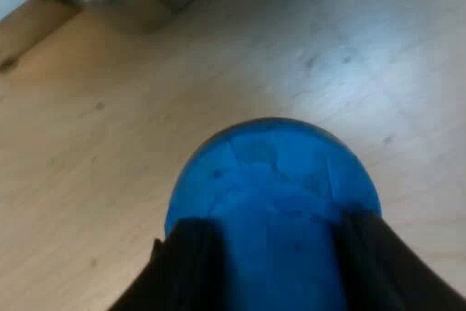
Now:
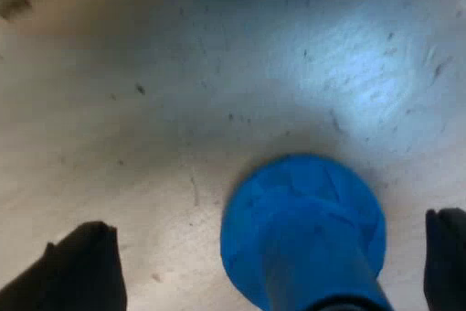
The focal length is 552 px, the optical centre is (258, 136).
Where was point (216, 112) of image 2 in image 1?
[156, 117]
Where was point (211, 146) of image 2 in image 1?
[157, 142]
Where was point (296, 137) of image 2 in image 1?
[217, 127]
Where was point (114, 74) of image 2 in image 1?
[81, 101]
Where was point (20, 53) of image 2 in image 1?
[16, 97]
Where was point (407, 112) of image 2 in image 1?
[293, 97]
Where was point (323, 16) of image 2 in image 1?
[219, 39]
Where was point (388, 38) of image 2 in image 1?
[267, 50]
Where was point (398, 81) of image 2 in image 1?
[282, 76]
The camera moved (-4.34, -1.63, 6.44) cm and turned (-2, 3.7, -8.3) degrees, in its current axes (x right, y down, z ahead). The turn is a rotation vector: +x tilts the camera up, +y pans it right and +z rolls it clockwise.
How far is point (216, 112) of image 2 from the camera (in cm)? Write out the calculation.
In image 1: (156, 117)
Lens distortion: small
Corrected for the turn = (156, 117) rotated by (2, -3.7, 8.3) degrees = (124, 80)
Disparity in x = 124 - 216 = -92 px
Pixels from centre = 124 - 258 = -134 px
Depth = (focal length * move right - pixels from centre * move ahead) / disparity = (552 * (-4.34) - (-134) * 6.44) / (-92) = (-2395.68 - (-862.96)) / (-92) = -1532.72 / (-92) = 16.7 cm
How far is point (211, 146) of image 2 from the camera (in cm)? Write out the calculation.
In image 1: (157, 142)
Lens distortion: small
Corrected for the turn = (157, 142) rotated by (2, -3.7, 8.3) degrees = (121, 105)
Disparity in x = 121 - 211 = -90 px
Pixels from centre = 121 - 258 = -137 px
Depth = (focal length * move right - pixels from centre * move ahead) / disparity = (552 * (-4.34) - (-137) * 6.44) / (-90) = (-2395.68 - (-882.28)) / (-90) = -1513.4 / (-90) = 16.8 cm
